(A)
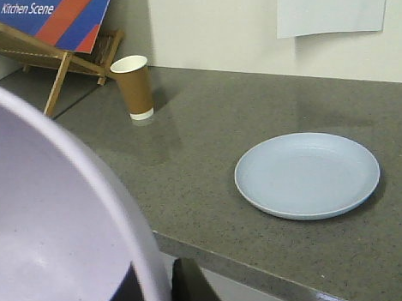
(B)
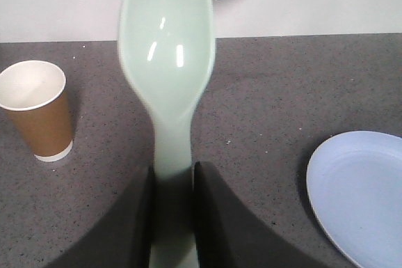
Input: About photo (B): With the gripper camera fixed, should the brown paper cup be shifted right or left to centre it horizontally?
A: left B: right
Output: B
